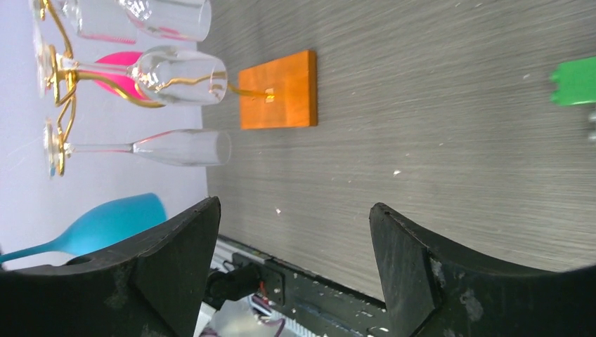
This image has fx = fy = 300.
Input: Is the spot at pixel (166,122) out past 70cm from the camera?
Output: Yep
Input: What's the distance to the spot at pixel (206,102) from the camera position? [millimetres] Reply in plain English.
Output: The z-distance from the camera to the spot at pixel (206,102) is 381mm.
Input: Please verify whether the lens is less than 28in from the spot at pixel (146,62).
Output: Yep
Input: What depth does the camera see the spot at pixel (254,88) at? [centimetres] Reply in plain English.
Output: From where the picture was taken, the spot at pixel (254,88) is about 59.2cm away.
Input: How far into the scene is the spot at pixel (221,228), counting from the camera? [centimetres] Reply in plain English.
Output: Relative to the camera, the spot at pixel (221,228) sits at a depth of 80.8cm.
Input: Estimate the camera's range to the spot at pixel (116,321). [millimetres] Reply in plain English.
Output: The depth of the spot at pixel (116,321) is 66mm.
